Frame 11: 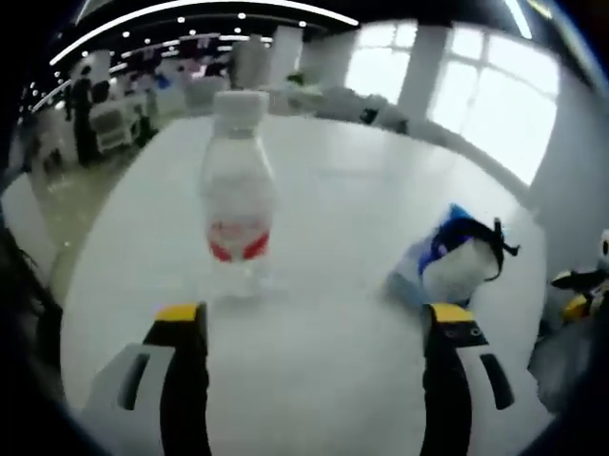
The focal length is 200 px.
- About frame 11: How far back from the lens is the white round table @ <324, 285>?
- The estimated depth of the white round table @ <324, 285> from the camera is 0.220m.
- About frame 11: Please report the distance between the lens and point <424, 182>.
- Point <424, 182> appears at a camera distance of 0.553m.
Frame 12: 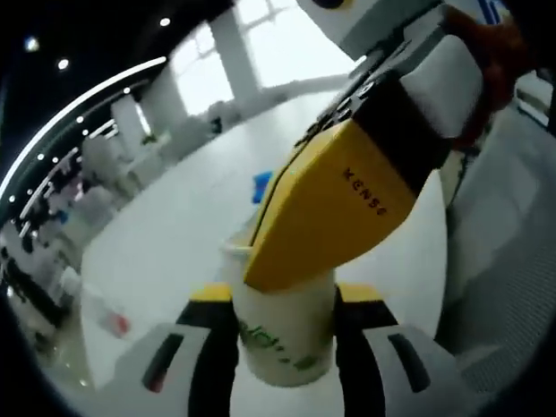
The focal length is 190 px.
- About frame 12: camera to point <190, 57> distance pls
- Seen from the camera, point <190, 57> lies at a depth of 2.581m.
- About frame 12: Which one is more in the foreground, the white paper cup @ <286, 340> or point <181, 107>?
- Measured from the camera, the closer of the white paper cup @ <286, 340> and point <181, 107> is the white paper cup @ <286, 340>.
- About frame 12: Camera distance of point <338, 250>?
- Seen from the camera, point <338, 250> lies at a depth of 0.059m.
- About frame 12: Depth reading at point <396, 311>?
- Point <396, 311> sits 0.162m from the camera.
